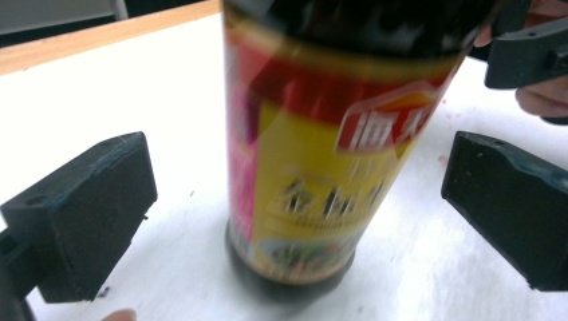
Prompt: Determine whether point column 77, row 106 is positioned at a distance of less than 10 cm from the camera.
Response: No

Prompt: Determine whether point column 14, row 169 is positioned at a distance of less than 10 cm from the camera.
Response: No

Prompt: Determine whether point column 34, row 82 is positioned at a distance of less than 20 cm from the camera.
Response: No

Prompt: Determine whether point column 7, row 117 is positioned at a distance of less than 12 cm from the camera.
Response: No

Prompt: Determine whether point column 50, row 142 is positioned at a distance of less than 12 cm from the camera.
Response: No

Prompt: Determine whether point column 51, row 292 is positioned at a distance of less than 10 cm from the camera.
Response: Yes

